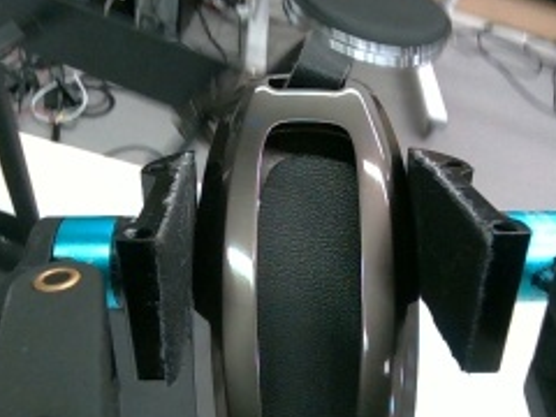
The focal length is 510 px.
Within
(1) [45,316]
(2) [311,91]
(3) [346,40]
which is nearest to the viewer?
(1) [45,316]

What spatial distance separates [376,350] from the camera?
94 millimetres

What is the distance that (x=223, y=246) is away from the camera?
0.095 metres

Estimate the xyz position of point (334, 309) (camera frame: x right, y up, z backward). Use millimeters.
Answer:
(11, -19, -95)

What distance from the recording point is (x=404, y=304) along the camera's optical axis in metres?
0.098

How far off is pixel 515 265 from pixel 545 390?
1.9 cm

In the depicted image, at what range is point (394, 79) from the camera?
1745 mm

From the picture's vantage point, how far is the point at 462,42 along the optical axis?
80.36 inches

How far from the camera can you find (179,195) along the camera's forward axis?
9.3cm

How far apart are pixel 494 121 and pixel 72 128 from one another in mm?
1333

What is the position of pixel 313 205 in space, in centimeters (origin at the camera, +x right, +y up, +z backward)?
(0.7, 0.1, -9.9)

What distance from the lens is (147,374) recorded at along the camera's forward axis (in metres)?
0.085

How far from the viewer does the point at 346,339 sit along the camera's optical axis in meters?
0.094

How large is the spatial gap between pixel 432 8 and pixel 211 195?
97.2 centimetres

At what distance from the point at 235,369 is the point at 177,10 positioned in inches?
62.73

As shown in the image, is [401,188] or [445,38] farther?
[445,38]

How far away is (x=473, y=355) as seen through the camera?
8.4 centimetres

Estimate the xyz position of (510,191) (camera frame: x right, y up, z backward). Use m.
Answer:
(0.680, 0.050, -1.493)

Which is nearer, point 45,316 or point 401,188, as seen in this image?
point 45,316

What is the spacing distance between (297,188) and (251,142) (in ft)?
0.042

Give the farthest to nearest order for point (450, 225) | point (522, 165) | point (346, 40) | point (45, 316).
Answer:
point (522, 165), point (346, 40), point (450, 225), point (45, 316)

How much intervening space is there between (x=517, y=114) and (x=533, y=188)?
372 mm

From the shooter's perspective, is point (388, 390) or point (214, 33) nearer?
point (388, 390)
